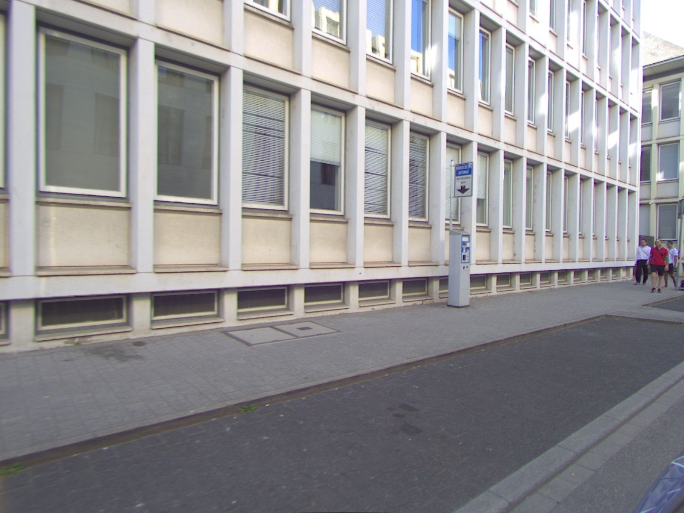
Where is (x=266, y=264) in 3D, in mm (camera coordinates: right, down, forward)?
(-1253, 134, 7035)

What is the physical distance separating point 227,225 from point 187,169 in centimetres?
100

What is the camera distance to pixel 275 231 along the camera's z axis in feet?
23.8

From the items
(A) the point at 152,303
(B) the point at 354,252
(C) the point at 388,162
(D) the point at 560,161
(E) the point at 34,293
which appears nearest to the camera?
(E) the point at 34,293

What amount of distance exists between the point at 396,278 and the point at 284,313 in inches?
113

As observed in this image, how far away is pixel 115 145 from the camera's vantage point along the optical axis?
5767mm

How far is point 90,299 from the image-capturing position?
18.3 feet

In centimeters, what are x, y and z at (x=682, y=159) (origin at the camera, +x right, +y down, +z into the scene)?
(1889, -520, 2342)

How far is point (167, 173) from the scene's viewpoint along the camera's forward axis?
6.23 meters

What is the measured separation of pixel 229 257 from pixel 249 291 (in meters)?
0.78

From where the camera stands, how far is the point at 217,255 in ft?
21.7

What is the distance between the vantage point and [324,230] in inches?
312

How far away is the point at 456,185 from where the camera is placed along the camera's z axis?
9.57 metres

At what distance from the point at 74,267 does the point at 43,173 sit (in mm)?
1157

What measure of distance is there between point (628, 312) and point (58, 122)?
11106 mm

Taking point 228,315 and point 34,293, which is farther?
point 228,315

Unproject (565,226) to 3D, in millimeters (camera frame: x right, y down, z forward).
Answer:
(7443, -953, 14057)

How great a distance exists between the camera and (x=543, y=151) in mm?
12786

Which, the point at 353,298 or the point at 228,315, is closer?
the point at 228,315

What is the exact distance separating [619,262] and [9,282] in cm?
1967

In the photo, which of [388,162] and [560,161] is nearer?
[388,162]

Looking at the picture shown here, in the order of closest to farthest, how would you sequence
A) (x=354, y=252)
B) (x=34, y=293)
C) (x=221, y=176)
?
(x=34, y=293), (x=221, y=176), (x=354, y=252)

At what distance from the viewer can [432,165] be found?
9921mm
